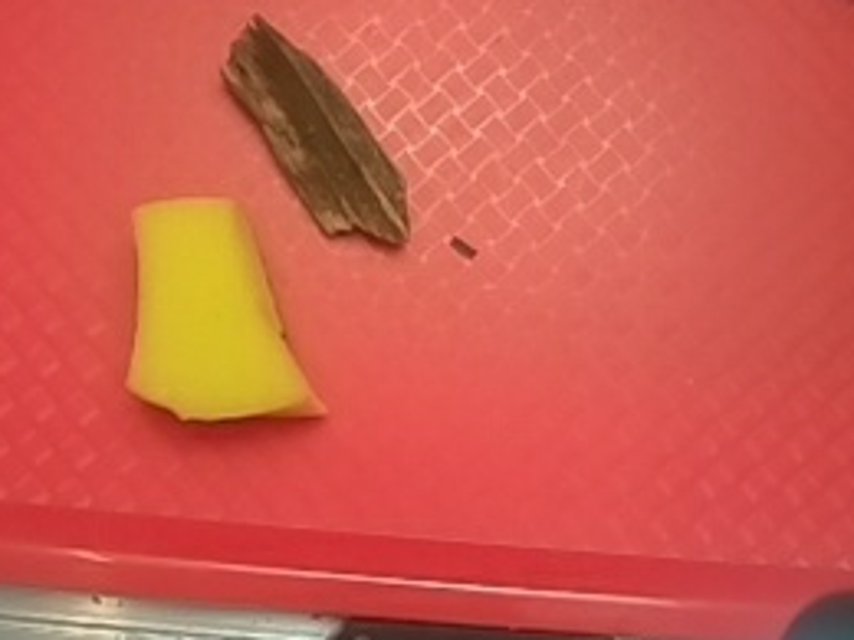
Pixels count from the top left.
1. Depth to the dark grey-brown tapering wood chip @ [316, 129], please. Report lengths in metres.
0.274
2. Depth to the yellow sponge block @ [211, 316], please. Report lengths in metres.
0.257
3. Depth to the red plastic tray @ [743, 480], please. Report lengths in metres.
0.280
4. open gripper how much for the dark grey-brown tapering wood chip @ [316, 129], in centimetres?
2.4
